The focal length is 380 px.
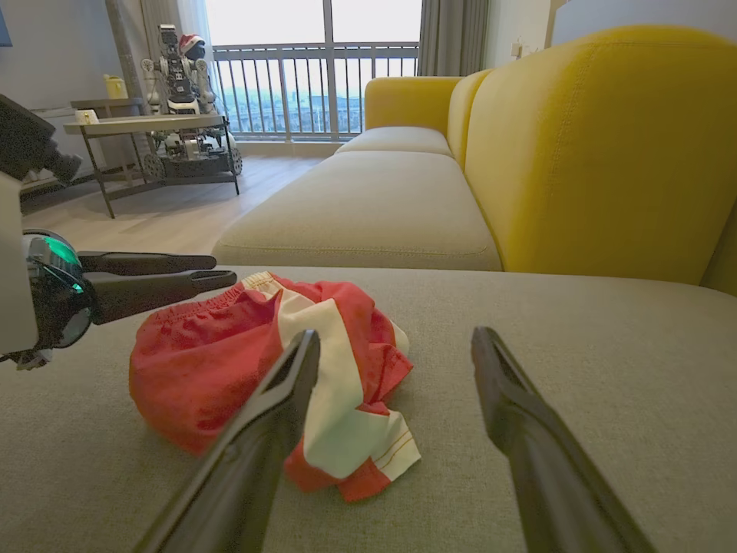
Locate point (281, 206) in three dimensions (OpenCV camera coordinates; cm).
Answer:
(-19.0, -15.3, 85.9)

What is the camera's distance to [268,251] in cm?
71.5

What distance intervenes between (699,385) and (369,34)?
4114 mm

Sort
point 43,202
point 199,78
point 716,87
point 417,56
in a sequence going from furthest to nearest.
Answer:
point 417,56, point 199,78, point 43,202, point 716,87

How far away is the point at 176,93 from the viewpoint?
2.790m

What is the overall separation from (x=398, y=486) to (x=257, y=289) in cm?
15.8

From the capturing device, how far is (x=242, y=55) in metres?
3.908

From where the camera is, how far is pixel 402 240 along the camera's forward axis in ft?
2.307

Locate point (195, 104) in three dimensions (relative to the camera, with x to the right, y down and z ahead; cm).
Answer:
(-121.8, -121.2, 282.3)

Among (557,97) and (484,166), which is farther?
(484,166)

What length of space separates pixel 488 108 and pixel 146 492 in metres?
1.202

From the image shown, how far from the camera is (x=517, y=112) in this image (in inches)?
28.96

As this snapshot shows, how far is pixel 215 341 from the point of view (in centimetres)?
25.3

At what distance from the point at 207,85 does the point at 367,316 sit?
3.231 metres

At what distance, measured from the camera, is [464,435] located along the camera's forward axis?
0.245 meters

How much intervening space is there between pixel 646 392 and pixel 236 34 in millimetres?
4589

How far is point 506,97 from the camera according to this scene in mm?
890

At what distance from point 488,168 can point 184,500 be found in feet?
3.363

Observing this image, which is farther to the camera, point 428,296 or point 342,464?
point 428,296

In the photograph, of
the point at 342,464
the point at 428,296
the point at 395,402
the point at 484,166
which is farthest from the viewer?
the point at 484,166

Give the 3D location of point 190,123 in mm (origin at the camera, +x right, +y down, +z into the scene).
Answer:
(-963, -829, 2170)

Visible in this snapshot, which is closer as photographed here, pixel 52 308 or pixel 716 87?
pixel 52 308

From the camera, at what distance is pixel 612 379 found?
28.7cm
